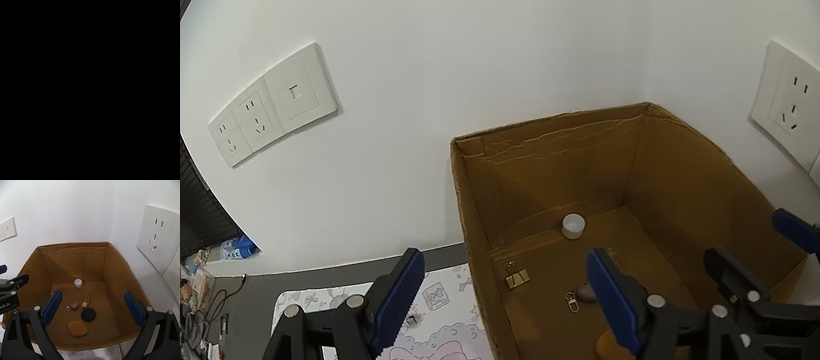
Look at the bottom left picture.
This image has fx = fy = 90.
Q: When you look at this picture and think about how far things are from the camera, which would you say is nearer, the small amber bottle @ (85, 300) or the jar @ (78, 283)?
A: the small amber bottle
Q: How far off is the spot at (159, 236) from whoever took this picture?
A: around 8.2cm
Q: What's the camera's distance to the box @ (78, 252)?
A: around 31.5cm
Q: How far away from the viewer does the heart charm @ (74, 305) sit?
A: around 31.0cm
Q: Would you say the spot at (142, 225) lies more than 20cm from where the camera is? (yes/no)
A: no
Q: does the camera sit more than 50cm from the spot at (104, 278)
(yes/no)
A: no
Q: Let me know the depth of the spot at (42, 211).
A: around 21.1cm
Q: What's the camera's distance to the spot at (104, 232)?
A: around 29.3cm
